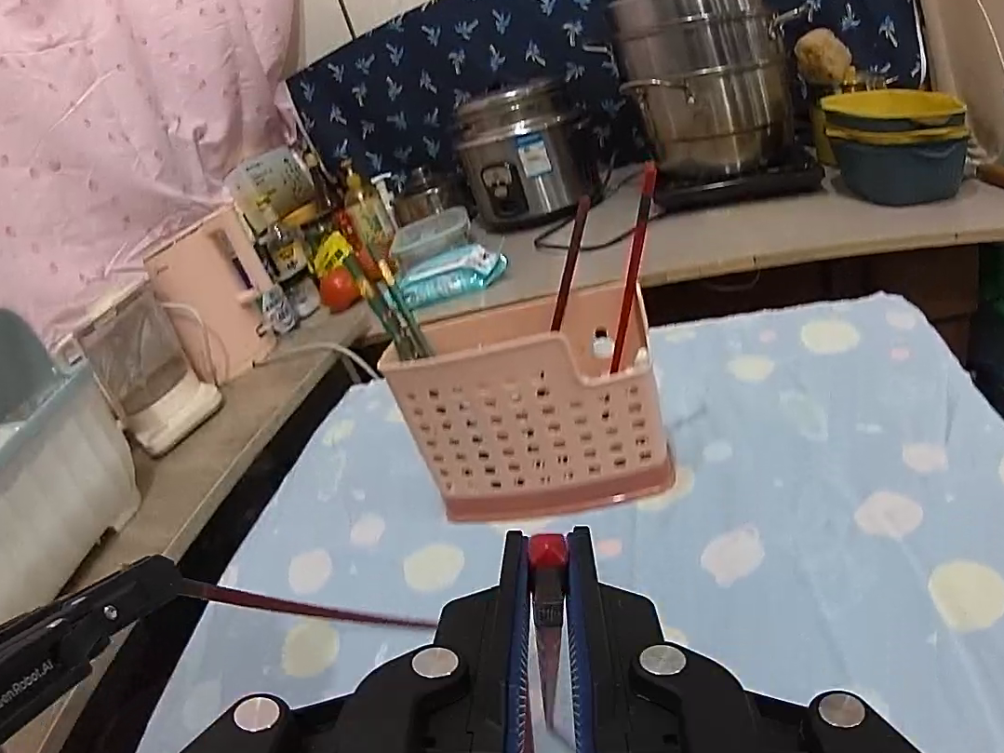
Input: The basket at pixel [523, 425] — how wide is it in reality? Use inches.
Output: About 7.1 in
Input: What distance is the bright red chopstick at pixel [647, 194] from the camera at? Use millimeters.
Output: About 364 mm
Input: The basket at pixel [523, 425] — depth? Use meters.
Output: About 0.400 m
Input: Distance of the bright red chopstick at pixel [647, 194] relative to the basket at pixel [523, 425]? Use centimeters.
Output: About 17.9 cm
